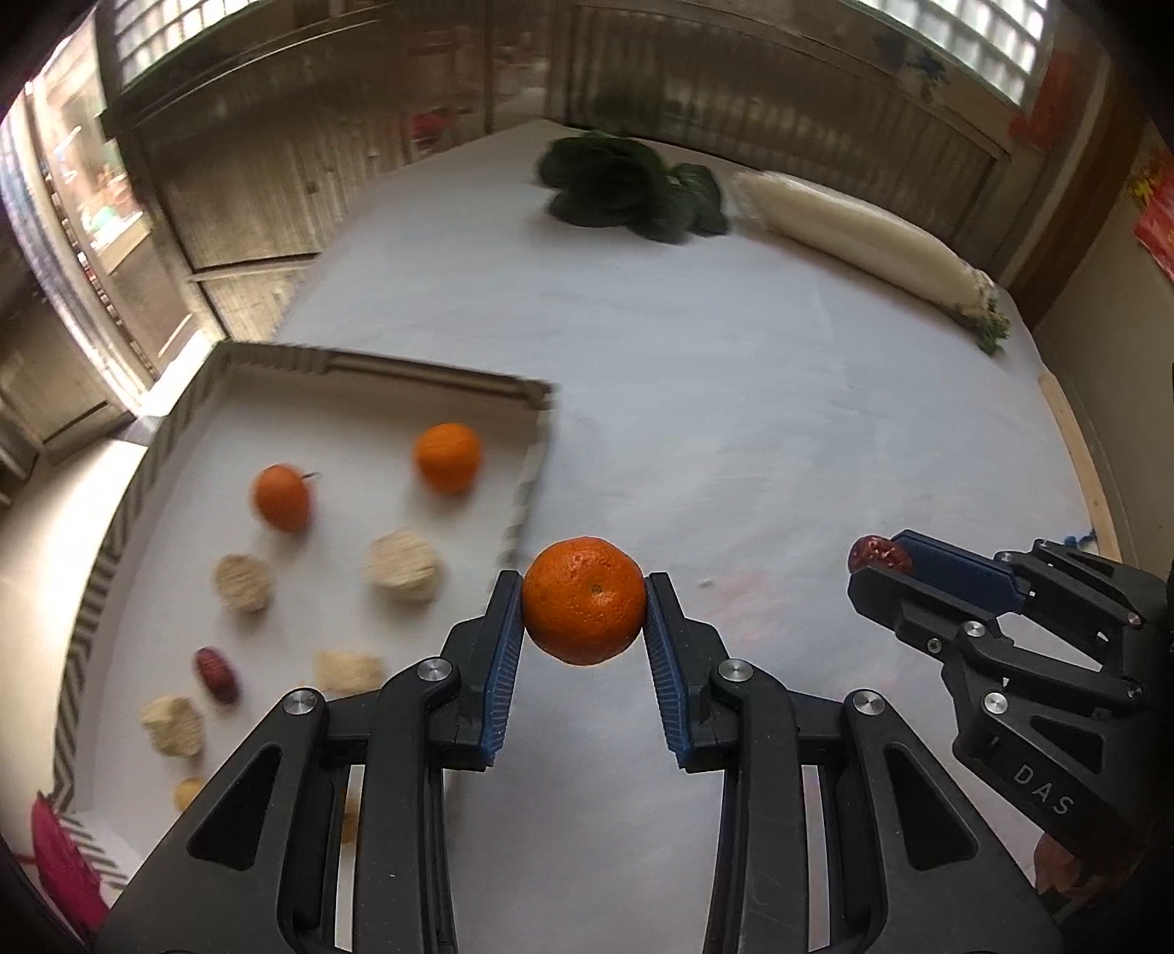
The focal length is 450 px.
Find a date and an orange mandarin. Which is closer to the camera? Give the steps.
Date: pixel (872, 553), depth ≈ 12.8 cm
Orange mandarin: pixel (582, 601), depth ≈ 10.5 cm
Compare the depths: 10.5 < 12.8
Closer: orange mandarin
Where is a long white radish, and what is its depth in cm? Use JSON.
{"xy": [858, 239], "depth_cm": 31.7}
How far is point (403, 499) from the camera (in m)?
0.202
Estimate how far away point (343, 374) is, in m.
0.215
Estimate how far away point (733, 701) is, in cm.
7.2
